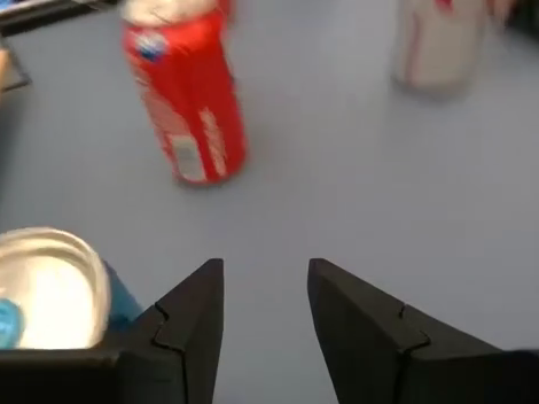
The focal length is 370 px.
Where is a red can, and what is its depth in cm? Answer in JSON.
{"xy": [174, 52], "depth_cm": 20.1}
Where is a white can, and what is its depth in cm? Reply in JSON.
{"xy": [439, 23], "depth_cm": 26.5}
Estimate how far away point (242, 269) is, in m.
0.226
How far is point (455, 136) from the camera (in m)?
0.273
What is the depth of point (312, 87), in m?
0.351
